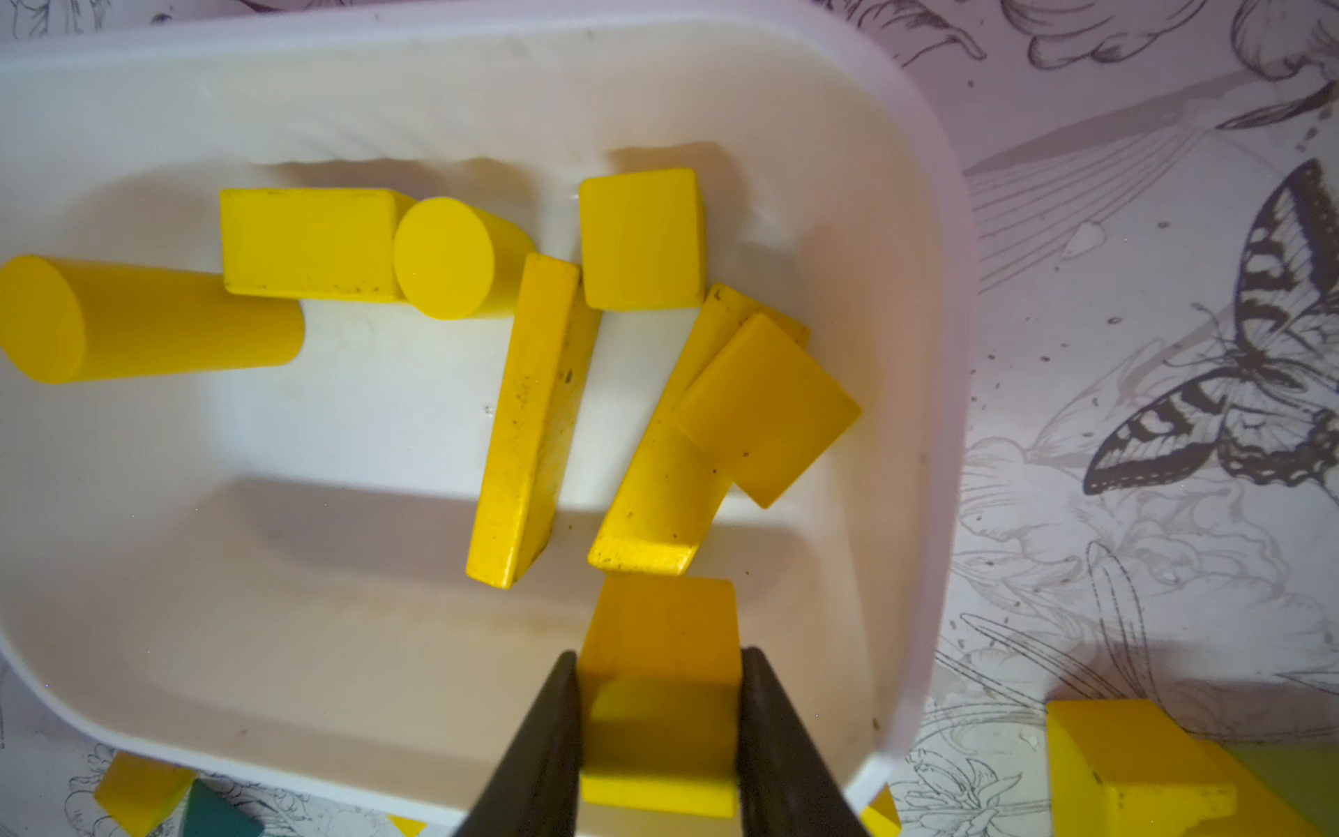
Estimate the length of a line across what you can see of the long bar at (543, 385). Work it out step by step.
Real span ≈ 9.0 cm
Opposite edges: (502, 588), (568, 263)
Span in the image = √((568 − 502)² + (588 − 263)²) = 332 px
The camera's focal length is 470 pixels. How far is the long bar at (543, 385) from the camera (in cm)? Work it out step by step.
Distance from the camera = focal length × real span / span in the image = 470 × 9.0 / 332 = 12.7 cm
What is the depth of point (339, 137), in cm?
12.7
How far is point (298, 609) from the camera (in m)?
0.171
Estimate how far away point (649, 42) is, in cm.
8.4
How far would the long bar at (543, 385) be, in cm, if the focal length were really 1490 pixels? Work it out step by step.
Distance from the camera = focal length × real span / span in the image = 1490 × 9.0 / 332 = 40.4 cm
